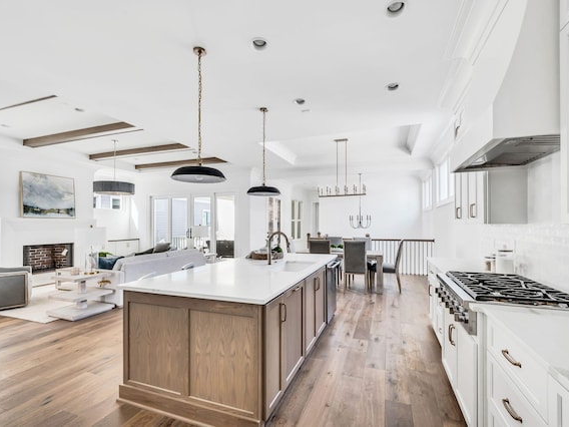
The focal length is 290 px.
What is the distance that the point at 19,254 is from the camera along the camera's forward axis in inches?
233

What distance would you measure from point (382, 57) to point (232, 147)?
3.35 m

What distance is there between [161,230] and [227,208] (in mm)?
2404

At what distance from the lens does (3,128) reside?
5077 millimetres

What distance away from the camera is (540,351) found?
3.11 ft

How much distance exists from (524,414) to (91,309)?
4941 millimetres

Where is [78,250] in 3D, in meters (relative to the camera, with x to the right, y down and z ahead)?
(-3.49, 0.62, 5.05)

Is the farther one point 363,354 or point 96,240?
point 96,240

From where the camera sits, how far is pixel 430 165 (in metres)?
5.84

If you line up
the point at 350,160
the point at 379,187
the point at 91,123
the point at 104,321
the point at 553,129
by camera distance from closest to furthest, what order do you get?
the point at 553,129 < the point at 104,321 < the point at 91,123 < the point at 350,160 < the point at 379,187

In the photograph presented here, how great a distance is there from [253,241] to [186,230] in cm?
218

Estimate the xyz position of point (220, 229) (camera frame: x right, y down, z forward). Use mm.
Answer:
(-1708, 421, 7887)

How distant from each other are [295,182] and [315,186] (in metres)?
1.47

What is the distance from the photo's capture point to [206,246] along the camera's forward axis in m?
8.02

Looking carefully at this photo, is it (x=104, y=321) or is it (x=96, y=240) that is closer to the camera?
(x=104, y=321)

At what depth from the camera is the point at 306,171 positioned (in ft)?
22.5

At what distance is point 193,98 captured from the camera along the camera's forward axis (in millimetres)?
3133

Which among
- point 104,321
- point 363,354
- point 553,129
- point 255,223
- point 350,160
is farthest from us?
point 255,223

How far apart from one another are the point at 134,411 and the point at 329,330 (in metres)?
2.18

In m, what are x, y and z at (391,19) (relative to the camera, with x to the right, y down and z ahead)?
(0.71, -1.28, 1.87)

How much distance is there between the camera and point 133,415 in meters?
2.01

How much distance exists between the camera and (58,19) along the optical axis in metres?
1.95
